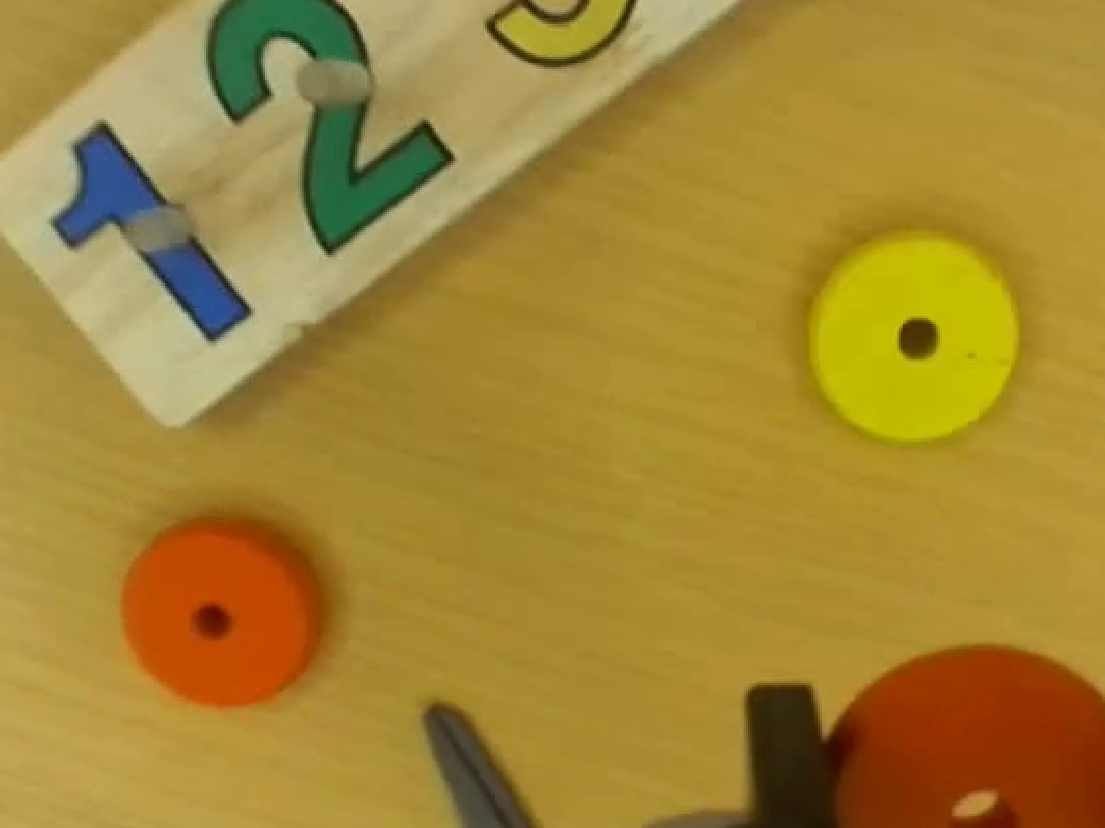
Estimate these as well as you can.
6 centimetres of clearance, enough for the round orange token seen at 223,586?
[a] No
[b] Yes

[b] Yes

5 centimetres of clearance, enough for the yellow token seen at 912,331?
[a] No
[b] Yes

[b] Yes

